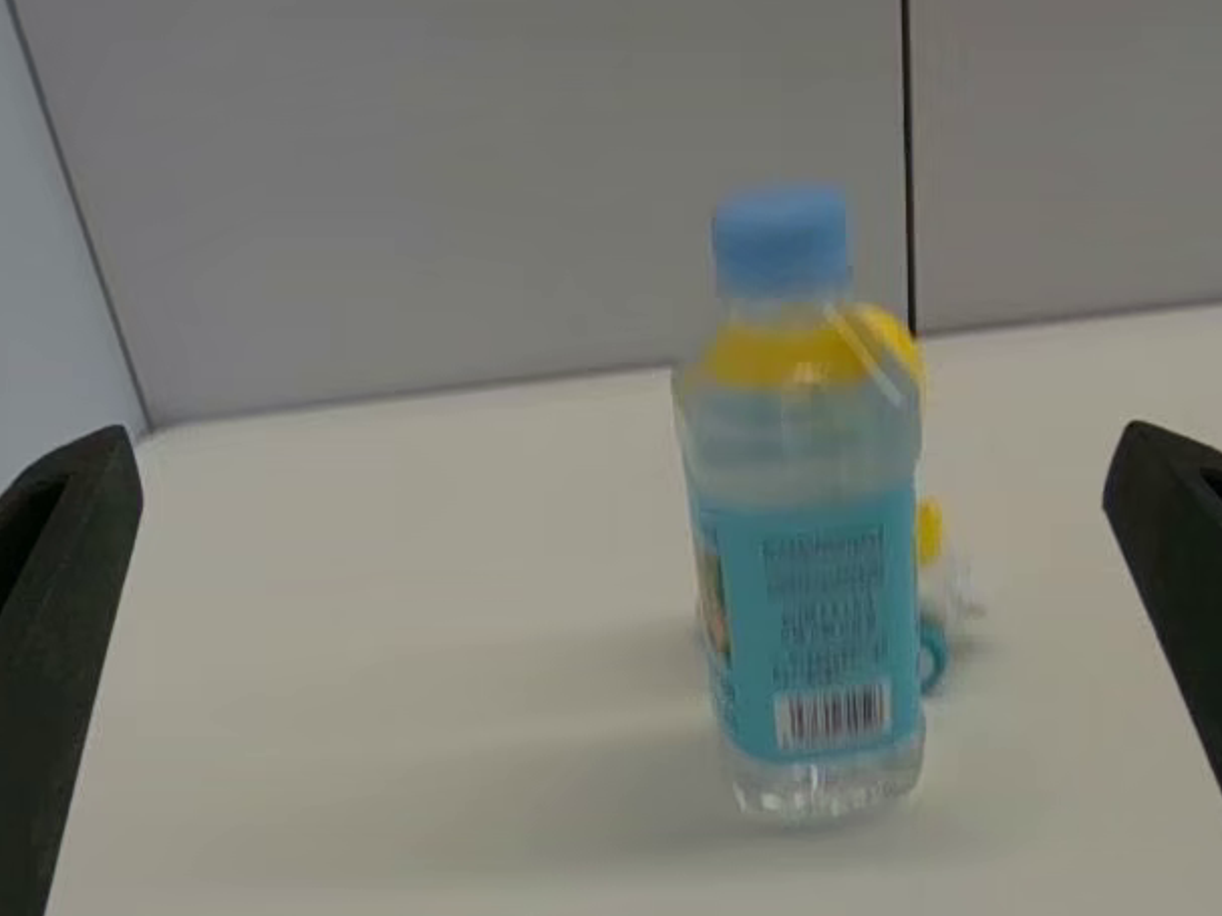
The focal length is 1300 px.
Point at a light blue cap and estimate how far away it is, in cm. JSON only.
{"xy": [778, 222], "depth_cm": 30.2}
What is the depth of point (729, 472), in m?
0.327
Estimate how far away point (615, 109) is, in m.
0.609
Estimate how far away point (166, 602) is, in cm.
55.3
